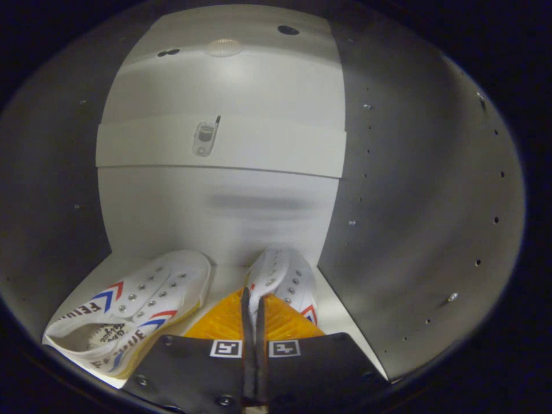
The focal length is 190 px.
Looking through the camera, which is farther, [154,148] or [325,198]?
[325,198]

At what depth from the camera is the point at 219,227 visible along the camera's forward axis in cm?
23.5

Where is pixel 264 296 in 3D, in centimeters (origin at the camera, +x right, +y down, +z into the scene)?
(-0.7, 7.6, 12.5)

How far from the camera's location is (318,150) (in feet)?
0.750

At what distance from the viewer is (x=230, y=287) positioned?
20.6 cm

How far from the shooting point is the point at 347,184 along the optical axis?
22.6 cm

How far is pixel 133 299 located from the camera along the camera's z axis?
115 millimetres

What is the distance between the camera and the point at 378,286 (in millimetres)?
142

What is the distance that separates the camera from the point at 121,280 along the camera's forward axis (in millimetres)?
130

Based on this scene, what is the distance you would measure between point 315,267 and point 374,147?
0.718 ft

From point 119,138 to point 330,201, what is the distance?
309mm

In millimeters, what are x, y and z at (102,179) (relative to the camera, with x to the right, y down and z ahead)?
(-238, -48, 176)

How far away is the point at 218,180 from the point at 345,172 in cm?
16.2

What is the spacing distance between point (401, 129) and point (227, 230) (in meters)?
0.239

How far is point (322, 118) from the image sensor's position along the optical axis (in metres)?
0.219

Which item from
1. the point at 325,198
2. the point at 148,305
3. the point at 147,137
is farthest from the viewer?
the point at 325,198

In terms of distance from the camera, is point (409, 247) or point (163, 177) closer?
point (409, 247)

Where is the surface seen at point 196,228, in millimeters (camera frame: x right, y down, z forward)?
(-104, 32, 229)

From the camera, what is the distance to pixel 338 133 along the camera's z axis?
22.7 centimetres

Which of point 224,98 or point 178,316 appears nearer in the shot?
point 178,316

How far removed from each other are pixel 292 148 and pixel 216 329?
0.726ft

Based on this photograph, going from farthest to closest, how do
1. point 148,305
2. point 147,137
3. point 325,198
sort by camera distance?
point 325,198 → point 147,137 → point 148,305

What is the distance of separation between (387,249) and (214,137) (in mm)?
227
